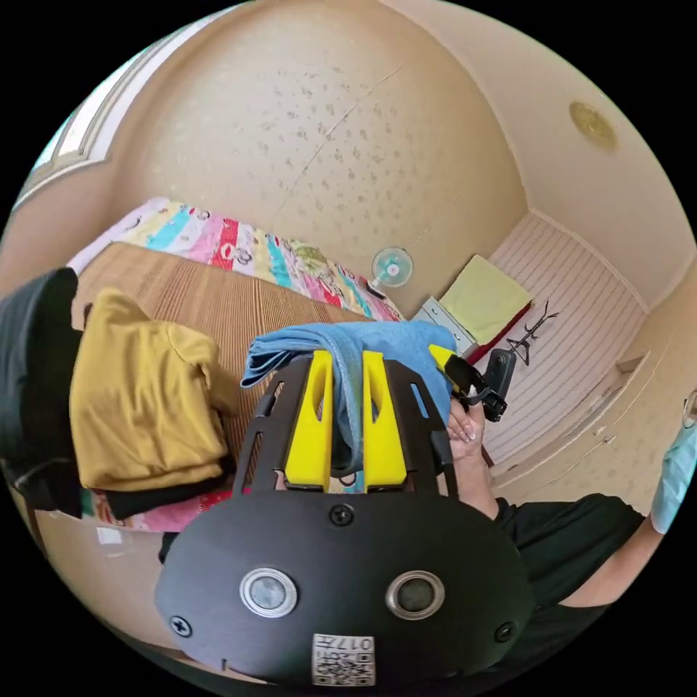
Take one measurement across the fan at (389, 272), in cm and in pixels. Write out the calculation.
Real span ≈ 35.4 cm
Opposite edges: (374, 258), (401, 284)
Span in pixels = √((401 - 374)² + (284 - 258)²) = 37 px
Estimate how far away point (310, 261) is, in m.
1.435
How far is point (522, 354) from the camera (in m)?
2.162
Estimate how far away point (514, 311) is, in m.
2.081
